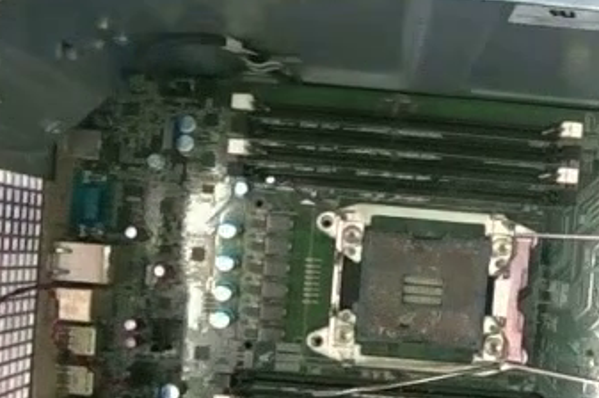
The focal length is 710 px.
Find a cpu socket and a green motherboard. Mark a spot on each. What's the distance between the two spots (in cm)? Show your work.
Cpu socket: pixel (427, 281), depth ≈ 32.9 cm
Green motherboard: pixel (324, 246), depth ≈ 33.2 cm
Difference in the image plane ≈ 5.1 cm
Depth difference = 33.2 - 32.9 = 0.3 cm
Distance = sqrt(difference in the image plane^2 + depth difference^2) = sqrt(5.1^2 + 0.3^2) = 5.1 cm
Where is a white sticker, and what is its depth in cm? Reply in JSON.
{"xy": [582, 23], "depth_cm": 22.6}
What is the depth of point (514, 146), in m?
0.329
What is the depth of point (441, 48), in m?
0.263
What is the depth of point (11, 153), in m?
0.266
